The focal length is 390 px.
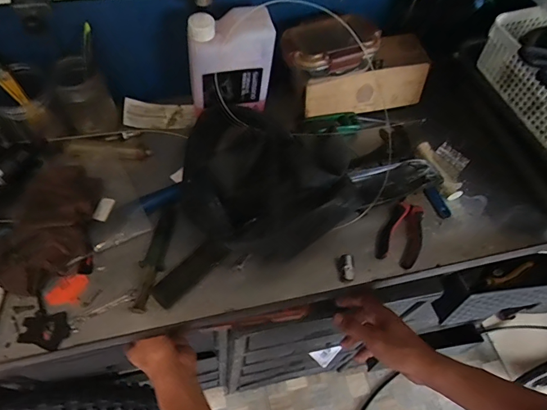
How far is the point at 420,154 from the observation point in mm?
685

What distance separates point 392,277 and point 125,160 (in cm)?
44.3

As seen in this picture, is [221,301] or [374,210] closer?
[221,301]

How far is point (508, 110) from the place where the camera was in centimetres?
66.3

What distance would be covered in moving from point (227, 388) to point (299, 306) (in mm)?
804

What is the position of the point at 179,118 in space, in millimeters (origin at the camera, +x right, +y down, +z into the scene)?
(-168, -155, 689)

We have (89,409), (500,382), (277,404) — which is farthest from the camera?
(277,404)

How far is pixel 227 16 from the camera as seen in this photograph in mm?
577

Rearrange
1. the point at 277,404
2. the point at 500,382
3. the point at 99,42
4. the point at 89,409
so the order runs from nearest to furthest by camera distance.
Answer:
the point at 500,382
the point at 99,42
the point at 89,409
the point at 277,404

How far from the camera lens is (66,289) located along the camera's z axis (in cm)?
50.9

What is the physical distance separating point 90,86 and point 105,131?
0.259ft

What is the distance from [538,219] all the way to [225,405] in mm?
991

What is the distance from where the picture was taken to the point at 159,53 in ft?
2.02

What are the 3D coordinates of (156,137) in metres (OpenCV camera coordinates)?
(-0.197, -0.112, 0.643)

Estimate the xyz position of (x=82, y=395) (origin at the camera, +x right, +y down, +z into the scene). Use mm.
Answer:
(-327, 327, 638)

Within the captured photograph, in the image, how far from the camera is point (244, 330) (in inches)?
23.82

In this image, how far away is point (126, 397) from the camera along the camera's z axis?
672mm

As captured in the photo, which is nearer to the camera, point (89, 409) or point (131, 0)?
point (131, 0)

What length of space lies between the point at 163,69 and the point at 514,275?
76.8 centimetres

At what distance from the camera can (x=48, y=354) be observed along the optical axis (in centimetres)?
46.1

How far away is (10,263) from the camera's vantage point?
486 millimetres

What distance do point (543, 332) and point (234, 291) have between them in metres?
1.26

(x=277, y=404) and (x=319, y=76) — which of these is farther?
(x=277, y=404)
